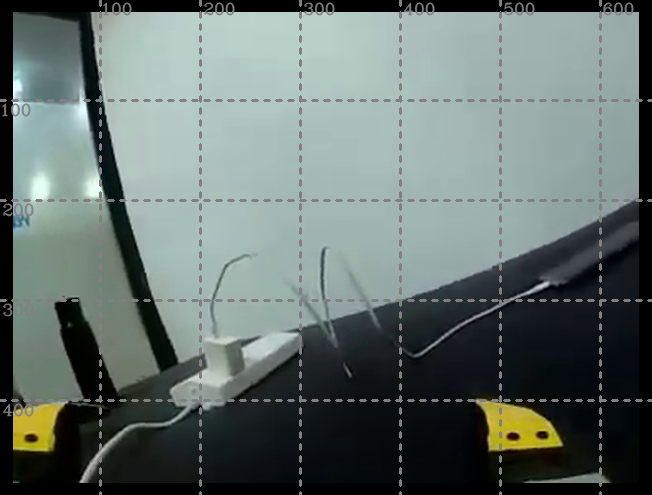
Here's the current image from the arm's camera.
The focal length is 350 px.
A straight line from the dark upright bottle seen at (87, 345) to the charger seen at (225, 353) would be 32.3 cm long.
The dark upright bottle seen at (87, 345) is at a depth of 50.2 cm.
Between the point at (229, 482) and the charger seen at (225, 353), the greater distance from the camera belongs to the charger seen at (225, 353).
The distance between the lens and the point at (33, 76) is 83.6 cm.
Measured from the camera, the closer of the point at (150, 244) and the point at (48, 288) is the point at (48, 288).
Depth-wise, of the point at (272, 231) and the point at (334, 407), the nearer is the point at (334, 407).
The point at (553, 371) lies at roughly 17.6 cm from the camera.
